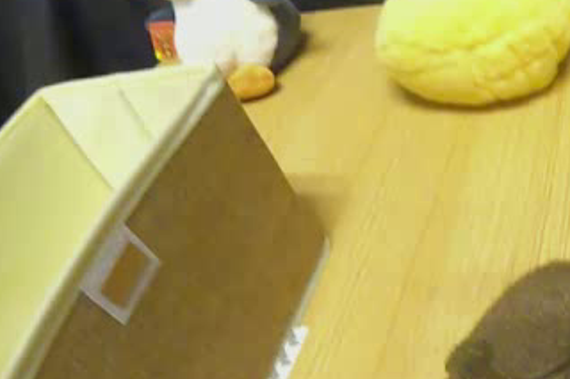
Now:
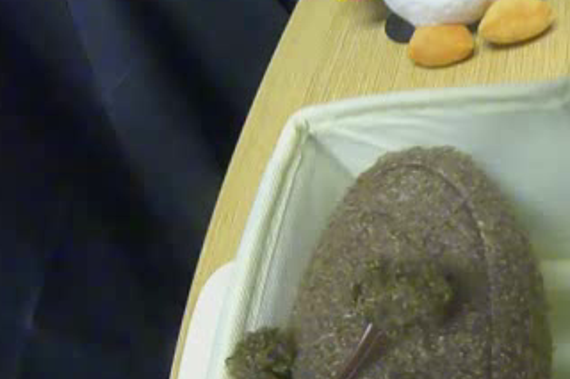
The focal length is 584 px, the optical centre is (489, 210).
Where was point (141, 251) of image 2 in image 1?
hidden
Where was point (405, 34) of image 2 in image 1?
hidden
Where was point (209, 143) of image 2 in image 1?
hidden
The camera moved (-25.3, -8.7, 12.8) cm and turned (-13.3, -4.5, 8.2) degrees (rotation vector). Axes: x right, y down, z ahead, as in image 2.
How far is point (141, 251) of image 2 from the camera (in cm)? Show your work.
Match in image 1: hidden, so can't triangulate
Depth ≈ 69.6 cm
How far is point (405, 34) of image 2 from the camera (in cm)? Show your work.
Match in image 1: hidden, so can't triangulate
Depth ≈ 43.8 cm
